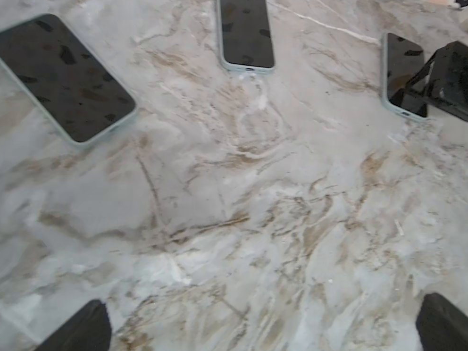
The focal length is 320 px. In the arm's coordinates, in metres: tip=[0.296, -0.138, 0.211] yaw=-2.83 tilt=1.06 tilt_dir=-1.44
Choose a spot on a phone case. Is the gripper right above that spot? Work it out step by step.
Phone case: pixel (81, 144)
Where the gripper would land: (184, 343)
Error right in the picture ≈ -0.114 m
Error up in the picture ≈ 0.149 m
Picture right, in the arm's axes = (cos(yaw), sin(yaw)) = (cos(-2.83), sin(-2.83)) = (-0.952, -0.307)
Picture up, in the arm's axes = (-sin(yaw), cos(yaw)) = (0.307, -0.952)
Move = error right · picture right + error up · picture up = -0.114 · (-0.952, -0.307) + 0.149 · (0.307, -0.952) = (0.154, -0.107) m
Goal = tip + move = (0.296, -0.138) + (0.154, -0.107) = (0.450, -0.245) m
Distance to move = √(0.154² + (-0.107)²) = 0.188 m
Lined up (within 0.02 m)? 0.188 ≥ 0.02, so no
